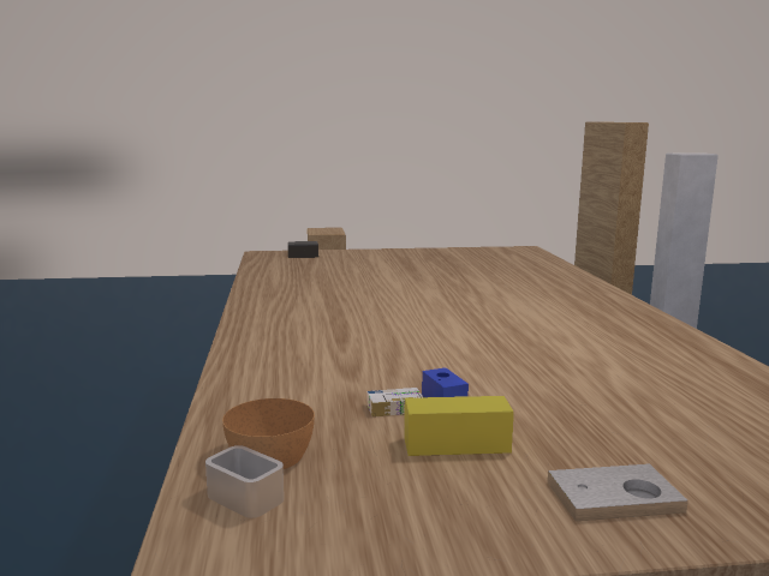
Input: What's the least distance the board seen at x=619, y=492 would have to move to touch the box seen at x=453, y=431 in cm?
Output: 8.2
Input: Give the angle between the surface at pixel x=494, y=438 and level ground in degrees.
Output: 90
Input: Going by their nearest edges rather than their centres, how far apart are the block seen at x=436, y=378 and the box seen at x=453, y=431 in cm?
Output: 8.1
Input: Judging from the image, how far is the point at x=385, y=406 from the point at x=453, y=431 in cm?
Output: 15.5
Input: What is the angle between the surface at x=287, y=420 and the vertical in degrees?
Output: 17
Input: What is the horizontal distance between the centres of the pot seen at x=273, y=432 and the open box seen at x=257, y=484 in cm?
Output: 10.5
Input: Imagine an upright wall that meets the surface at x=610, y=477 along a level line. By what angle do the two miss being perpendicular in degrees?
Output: 0
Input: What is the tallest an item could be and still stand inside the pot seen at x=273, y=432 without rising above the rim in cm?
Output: 5.4
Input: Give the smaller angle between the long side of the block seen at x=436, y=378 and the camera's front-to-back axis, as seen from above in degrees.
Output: 23
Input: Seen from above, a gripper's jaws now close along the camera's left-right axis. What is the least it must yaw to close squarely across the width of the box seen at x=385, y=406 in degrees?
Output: 78
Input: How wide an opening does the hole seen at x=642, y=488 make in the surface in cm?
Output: 4.3
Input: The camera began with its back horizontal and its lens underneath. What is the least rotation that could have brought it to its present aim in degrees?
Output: 76
